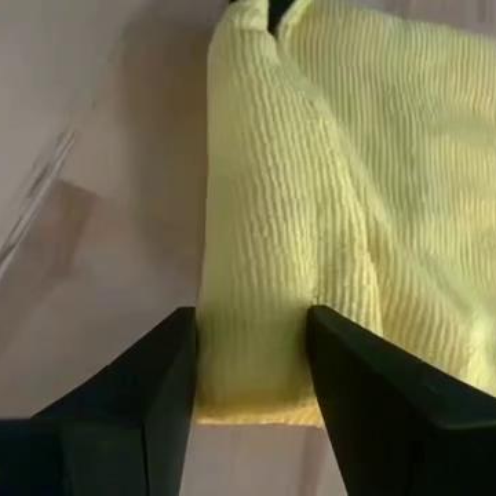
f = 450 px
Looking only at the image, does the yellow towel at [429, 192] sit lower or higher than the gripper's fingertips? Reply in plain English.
The yellow towel at [429, 192] is higher in the image.
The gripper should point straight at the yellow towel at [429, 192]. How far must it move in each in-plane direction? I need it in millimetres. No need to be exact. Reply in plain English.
It needs 62 mm to the right and 22 mm up.
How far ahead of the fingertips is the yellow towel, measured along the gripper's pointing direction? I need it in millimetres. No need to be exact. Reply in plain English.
The yellow towel is 48 mm ahead.
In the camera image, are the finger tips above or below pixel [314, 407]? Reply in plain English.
The finger tips appear above pixel [314, 407] in the camera image.
